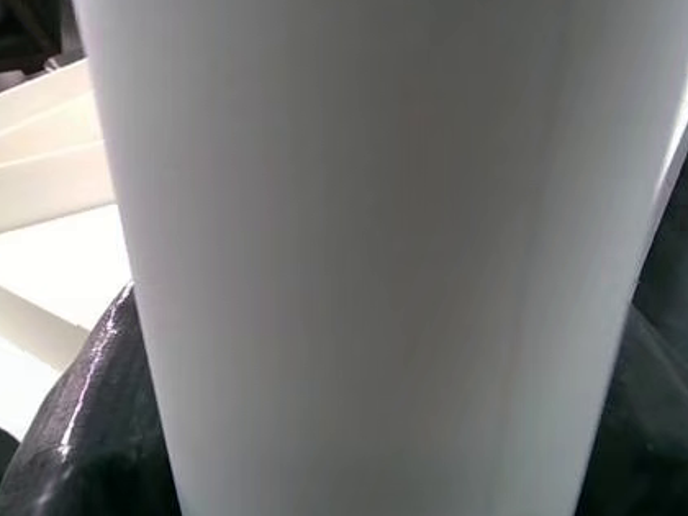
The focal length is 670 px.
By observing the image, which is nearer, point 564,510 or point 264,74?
point 264,74

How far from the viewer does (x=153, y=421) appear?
0.200 ft

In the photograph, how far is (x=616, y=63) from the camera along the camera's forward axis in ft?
0.152

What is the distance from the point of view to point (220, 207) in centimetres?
5.0

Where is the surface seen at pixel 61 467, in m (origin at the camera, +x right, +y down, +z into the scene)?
(-0.025, 0.018, 0.058)

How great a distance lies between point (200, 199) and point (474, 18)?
0.024m

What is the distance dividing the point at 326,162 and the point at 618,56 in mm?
21

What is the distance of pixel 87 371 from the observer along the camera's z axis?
6.7cm

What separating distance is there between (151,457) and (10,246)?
0.896 feet

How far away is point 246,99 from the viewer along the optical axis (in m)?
0.044

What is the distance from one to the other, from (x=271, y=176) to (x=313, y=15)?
1.2 centimetres

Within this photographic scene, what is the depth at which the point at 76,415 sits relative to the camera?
2.45 inches

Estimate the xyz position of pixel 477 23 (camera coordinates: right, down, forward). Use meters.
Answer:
(0.009, -0.015, 0.042)

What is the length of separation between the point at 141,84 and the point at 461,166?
0.024 metres

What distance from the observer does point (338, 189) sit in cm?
4.8

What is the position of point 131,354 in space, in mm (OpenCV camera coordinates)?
(-22, 10, 67)

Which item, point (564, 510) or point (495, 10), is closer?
point (495, 10)

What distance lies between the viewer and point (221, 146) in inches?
1.85

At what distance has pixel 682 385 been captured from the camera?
6.7cm
